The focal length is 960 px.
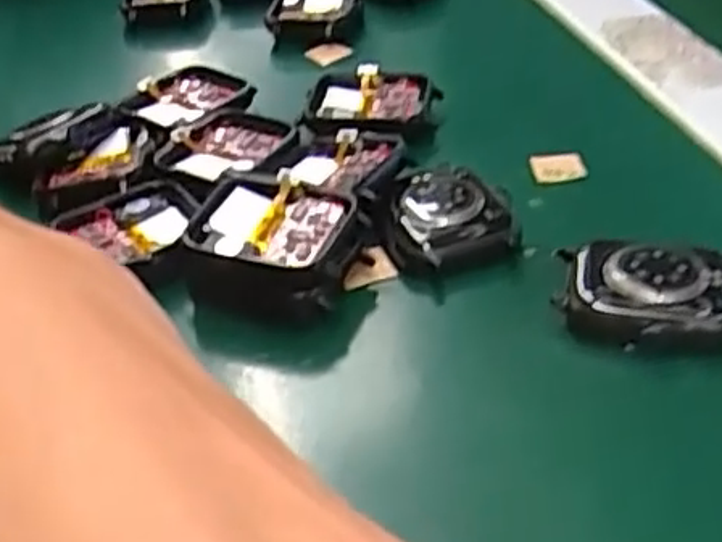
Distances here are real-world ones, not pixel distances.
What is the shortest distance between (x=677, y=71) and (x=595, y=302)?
155 mm

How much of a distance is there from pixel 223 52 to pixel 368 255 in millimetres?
179

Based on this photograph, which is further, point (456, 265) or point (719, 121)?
point (719, 121)

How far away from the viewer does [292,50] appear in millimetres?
397

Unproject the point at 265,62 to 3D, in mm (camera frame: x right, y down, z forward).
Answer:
(-40, -88, 399)

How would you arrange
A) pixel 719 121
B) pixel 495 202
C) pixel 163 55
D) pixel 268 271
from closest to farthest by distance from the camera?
pixel 268 271, pixel 495 202, pixel 719 121, pixel 163 55

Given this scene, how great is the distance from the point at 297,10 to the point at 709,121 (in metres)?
0.182

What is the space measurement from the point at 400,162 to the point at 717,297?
101 millimetres

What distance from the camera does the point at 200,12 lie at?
44.2 cm

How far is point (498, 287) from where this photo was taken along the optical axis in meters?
0.263

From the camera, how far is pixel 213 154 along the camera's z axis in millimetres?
322

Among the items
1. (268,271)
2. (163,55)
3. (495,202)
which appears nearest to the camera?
(268,271)

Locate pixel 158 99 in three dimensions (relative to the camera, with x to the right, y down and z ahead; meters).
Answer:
(-0.075, -0.064, 0.352)

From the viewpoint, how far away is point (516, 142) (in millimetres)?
324

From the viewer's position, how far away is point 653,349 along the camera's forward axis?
0.238m

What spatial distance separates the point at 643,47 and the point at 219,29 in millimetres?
179

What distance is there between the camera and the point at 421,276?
0.268 metres

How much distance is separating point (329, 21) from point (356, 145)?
111 millimetres

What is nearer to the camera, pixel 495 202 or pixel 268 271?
pixel 268 271

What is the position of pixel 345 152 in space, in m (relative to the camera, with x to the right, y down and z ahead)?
(-0.005, -0.038, 0.307)

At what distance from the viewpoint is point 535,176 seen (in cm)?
30.8

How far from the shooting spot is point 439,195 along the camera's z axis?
0.934 feet

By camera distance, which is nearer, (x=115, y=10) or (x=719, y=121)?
(x=719, y=121)
